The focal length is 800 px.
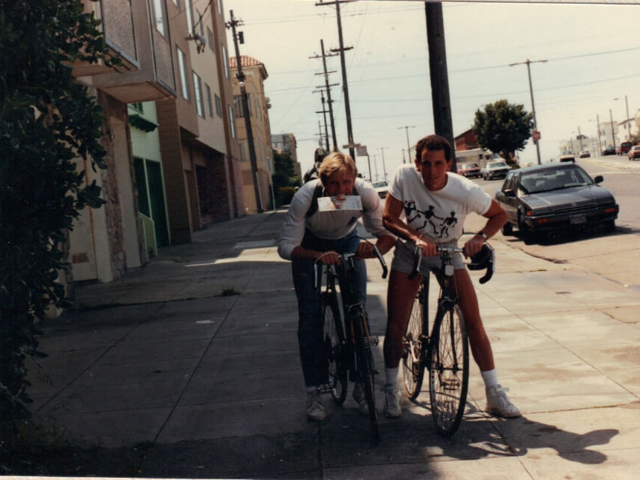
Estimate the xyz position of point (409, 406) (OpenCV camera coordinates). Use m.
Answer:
(0.55, 1.02, 4.90)

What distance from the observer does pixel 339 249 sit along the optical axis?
189 inches

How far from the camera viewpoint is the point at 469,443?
4.10 metres

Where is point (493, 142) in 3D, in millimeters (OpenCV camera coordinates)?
(17219, -9677, 78647)

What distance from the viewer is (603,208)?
47.3 feet

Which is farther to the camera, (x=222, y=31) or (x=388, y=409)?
(x=222, y=31)

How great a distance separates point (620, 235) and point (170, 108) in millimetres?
12760

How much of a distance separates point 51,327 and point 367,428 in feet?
18.0

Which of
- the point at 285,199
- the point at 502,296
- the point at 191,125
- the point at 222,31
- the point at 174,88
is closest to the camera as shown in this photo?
the point at 502,296

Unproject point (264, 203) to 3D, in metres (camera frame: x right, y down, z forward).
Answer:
(-3.51, -2.32, 50.18)

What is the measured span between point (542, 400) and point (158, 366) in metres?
3.15

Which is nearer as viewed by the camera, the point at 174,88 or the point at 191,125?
the point at 174,88

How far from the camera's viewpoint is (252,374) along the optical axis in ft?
19.8

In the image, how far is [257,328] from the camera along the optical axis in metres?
7.85

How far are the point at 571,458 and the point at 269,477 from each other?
144cm

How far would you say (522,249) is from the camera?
14.5m

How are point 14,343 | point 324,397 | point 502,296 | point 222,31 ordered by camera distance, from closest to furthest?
1. point 14,343
2. point 324,397
3. point 502,296
4. point 222,31

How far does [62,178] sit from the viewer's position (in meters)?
4.10

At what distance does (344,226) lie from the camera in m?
4.69

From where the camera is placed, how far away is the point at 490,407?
455cm

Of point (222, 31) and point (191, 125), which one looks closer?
point (191, 125)

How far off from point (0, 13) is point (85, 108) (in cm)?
70

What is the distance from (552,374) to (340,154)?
220cm
